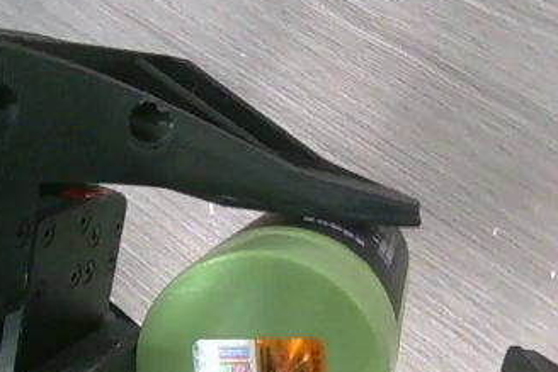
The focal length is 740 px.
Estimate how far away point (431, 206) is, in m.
0.376
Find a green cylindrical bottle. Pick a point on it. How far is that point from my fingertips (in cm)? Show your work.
Where the fingertips would meet: at (317, 361), depth ≈ 14.9 cm
Green cylindrical bottle: at (276, 321), depth ≈ 13.4 cm
Ahead = object depth - fingertip depth = 13.4 - 14.9 = -1.5 cm
Right of the fingertips ≈ -0.7 cm
Down from the fingertips ≈ -0.9 cm
Total distance = sqrt(ahead^2 + right^2 + down^2) = sqrt((-1.5)^2 + (-0.7)^2 + (-0.9)^2) = 1.9 cm
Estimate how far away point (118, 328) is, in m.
0.214
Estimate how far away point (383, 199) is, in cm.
18.2
